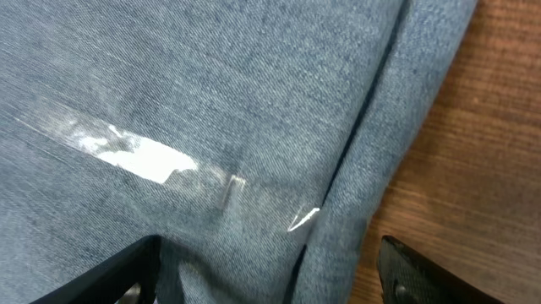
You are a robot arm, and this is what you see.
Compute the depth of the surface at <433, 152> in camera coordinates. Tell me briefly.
It's about 10.5 centimetres away.
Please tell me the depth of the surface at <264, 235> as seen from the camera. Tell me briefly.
Depth: 8.9 centimetres.
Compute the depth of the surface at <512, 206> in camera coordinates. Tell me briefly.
9.9 centimetres.
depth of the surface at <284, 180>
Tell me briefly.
Roughly 8.6 centimetres.
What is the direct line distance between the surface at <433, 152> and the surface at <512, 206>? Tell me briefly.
Close to 3.3 centimetres.
